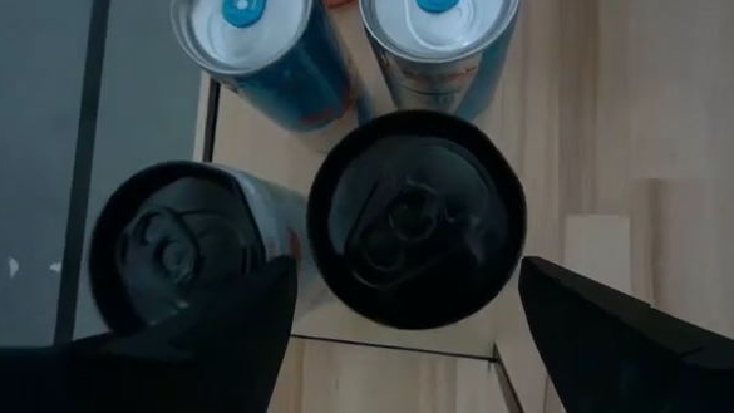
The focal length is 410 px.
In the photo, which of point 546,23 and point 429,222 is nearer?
point 429,222

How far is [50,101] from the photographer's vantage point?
1321 mm

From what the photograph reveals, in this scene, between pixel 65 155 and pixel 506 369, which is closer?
pixel 506 369

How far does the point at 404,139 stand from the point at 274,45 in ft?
0.19

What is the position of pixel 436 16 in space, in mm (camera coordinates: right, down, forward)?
(21, -57, 122)

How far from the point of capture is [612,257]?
0.27m

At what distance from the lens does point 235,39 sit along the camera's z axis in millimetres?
139

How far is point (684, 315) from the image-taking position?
0.834 feet

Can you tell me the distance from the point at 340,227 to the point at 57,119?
156.5 centimetres

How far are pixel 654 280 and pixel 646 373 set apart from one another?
24.5cm

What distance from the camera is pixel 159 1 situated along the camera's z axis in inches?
50.20

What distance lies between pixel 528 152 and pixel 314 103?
17.6cm

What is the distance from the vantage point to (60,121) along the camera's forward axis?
130.3cm

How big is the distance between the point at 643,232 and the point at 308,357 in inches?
9.80

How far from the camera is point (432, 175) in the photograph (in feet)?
0.36

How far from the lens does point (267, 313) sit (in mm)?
84

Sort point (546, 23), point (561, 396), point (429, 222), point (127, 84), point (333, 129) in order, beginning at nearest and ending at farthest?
point (561, 396) → point (429, 222) → point (333, 129) → point (546, 23) → point (127, 84)

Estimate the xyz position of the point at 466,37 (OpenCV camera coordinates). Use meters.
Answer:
(0.030, -0.051, 0.120)

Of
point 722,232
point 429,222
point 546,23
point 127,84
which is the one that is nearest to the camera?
point 429,222

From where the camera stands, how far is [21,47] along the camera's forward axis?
1367 mm

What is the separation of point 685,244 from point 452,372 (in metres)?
0.18

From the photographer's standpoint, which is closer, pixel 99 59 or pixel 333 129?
pixel 333 129

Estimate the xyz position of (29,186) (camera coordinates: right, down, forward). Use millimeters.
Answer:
(-1062, -63, 1303)
